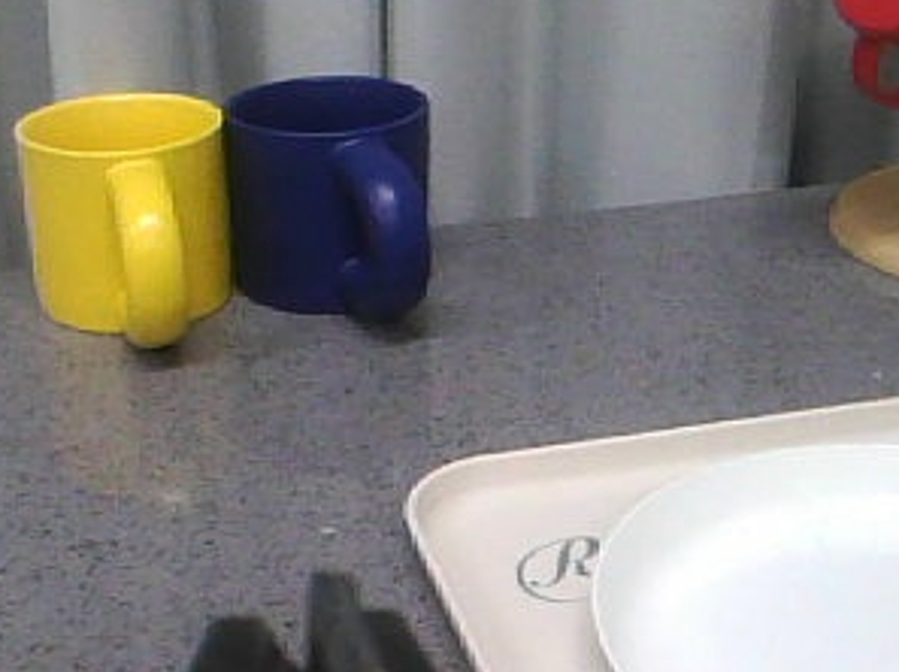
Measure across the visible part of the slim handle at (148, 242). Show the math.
Real size ≈ 7.3 cm
Endpoints: (139, 162), (161, 345)
Size in pixels = √((161 - 139)² + (345 - 162)²) = 184 px
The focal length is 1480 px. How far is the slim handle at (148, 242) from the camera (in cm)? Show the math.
Depth = focal length · real size / size in pixels = 1480 · 7.3 / 184 = 58.7 cm
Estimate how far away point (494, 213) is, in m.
0.737
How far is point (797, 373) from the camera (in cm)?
56.6
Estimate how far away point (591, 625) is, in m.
0.431
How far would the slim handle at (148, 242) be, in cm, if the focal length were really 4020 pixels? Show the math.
Depth = focal length · real size / size in pixels = 4020 · 7.3 / 184 = 159.5 cm
